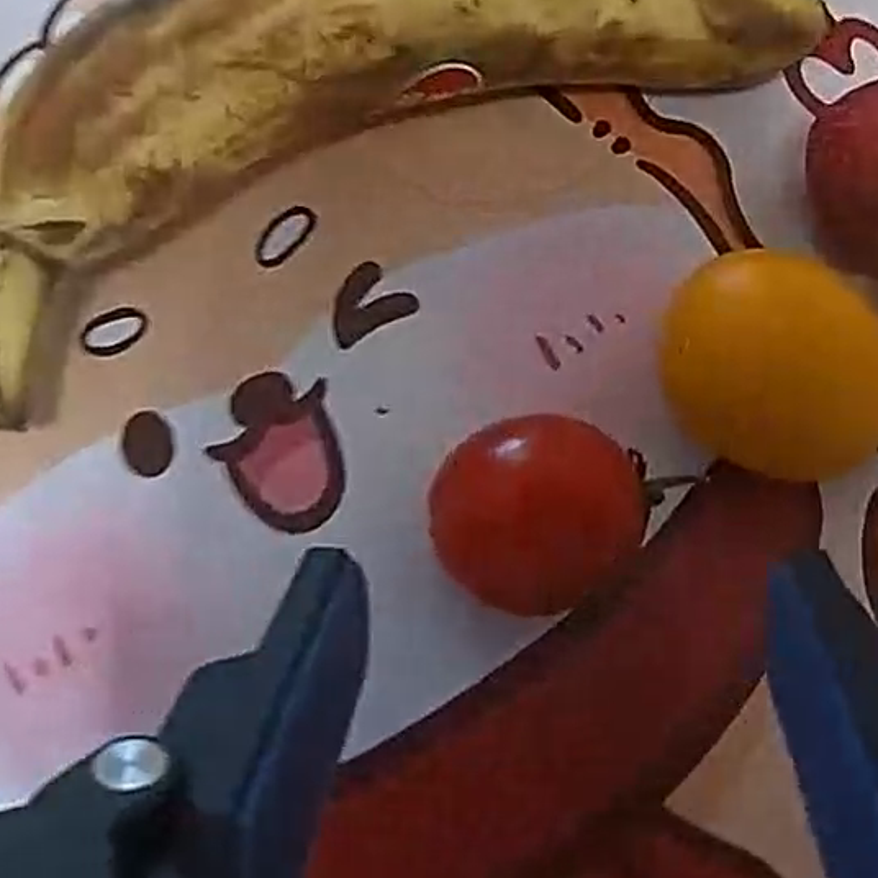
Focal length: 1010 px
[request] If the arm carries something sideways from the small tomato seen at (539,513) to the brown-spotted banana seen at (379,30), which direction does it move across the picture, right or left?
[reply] left
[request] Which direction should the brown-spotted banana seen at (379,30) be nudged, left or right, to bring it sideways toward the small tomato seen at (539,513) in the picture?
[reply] right
